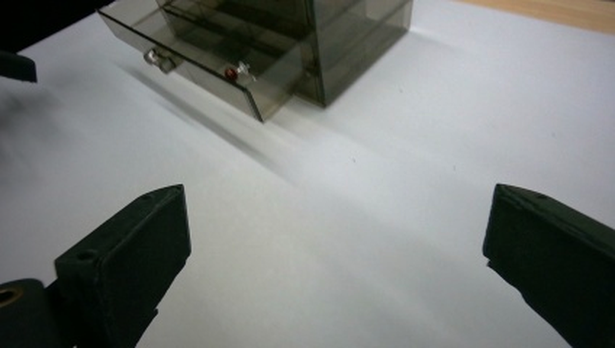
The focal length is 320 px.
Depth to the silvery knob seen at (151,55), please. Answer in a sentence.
The depth of the silvery knob seen at (151,55) is 25.8 cm.
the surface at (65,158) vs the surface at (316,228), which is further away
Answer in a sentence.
Comparing how far the surface at (65,158) and the surface at (316,228) are from the camera, the farther is the surface at (65,158).
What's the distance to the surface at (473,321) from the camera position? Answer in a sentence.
Along the camera's viewing axis, the surface at (473,321) is 16.0 cm out.
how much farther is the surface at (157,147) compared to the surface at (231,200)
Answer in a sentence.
Depth-wise, the surface at (157,147) exceeds the surface at (231,200) by 4.5 cm.
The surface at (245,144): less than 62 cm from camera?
yes
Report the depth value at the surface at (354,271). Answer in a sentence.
The surface at (354,271) is at a depth of 18.3 cm.
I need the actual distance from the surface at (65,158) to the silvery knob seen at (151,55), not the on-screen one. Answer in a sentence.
In the real scene, the surface at (65,158) and the silvery knob seen at (151,55) are separated by 12.3 cm, point to point.
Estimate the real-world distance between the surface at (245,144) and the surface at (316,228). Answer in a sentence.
The surface at (245,144) and the surface at (316,228) are 9.7 cm apart.
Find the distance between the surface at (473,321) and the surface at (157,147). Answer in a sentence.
From the surface at (473,321) to the surface at (157,147) it is 26.0 cm.
